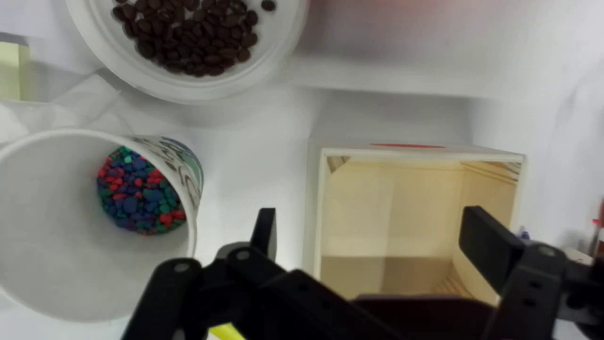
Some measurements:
point <277, 121> z-depth: 25 centimetres
point <335, 246> z-depth: 28 centimetres
point <483, 106> z-depth: 26 centimetres
